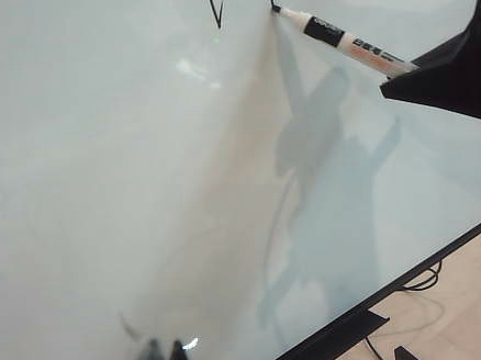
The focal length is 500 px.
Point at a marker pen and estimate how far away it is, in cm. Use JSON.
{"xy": [317, 29], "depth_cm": 39.3}
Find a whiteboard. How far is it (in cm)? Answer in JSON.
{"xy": [98, 171], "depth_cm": 36.7}
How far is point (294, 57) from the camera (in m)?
0.42
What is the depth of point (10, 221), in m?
0.35
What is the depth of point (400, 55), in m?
0.48
